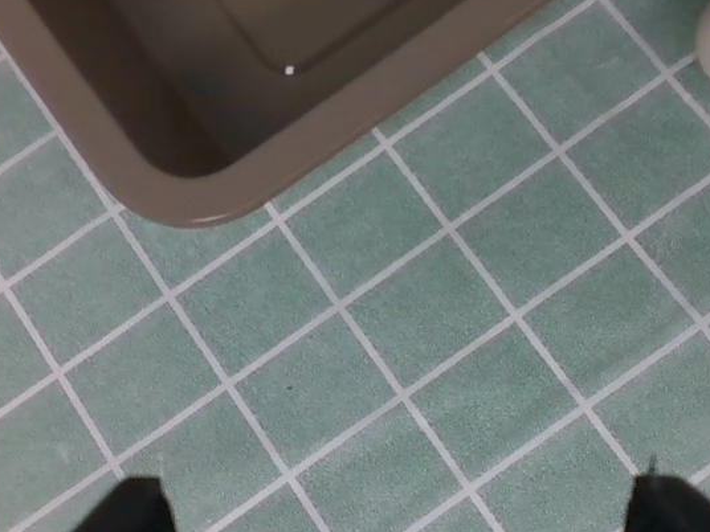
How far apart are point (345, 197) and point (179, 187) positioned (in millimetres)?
100

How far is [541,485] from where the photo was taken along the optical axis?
39.5 centimetres

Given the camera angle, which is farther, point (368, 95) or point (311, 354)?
point (311, 354)

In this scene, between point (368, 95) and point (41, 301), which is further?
point (41, 301)

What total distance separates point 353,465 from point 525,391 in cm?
6.3

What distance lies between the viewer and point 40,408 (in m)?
0.42

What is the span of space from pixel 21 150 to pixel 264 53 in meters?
0.10

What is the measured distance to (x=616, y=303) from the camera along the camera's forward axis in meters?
0.41

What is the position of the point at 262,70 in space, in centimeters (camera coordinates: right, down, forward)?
(-3.4, -7.3, 44.4)

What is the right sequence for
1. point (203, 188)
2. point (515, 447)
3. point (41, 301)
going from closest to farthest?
point (203, 188) → point (515, 447) → point (41, 301)

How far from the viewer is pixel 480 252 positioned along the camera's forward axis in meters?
0.42

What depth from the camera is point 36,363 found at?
429 millimetres

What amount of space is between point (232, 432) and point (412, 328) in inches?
2.82

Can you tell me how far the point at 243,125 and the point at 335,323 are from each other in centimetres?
8.3

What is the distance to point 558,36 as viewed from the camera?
0.43 m

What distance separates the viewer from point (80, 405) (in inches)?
16.64

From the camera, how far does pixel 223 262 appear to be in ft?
1.41

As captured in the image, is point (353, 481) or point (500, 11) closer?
point (500, 11)

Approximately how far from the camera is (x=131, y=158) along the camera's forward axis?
1.126 ft

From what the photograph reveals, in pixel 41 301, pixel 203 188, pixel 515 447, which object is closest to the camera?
pixel 203 188

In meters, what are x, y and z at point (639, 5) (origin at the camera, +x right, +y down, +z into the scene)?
(0.103, -0.094, 0.432)

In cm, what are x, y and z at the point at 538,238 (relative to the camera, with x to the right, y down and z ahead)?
(6.4, -0.9, 41.5)

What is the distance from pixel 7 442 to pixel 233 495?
8.4 cm
